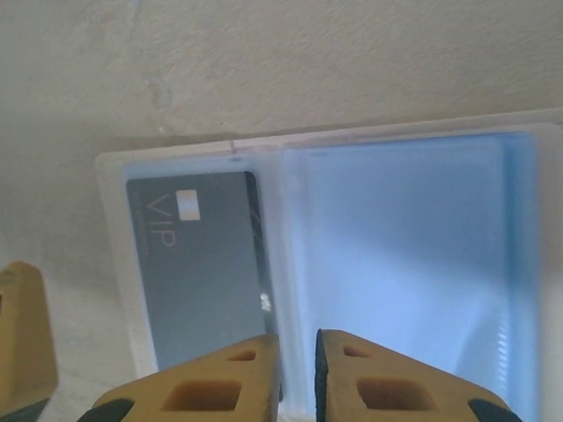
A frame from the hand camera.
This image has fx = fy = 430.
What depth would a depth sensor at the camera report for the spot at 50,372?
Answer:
0.126 meters.
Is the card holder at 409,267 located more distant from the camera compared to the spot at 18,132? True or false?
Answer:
False.
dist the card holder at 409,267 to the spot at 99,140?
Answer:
0.129 meters.
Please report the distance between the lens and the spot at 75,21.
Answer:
0.166 meters.
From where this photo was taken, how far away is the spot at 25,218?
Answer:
0.203 meters.
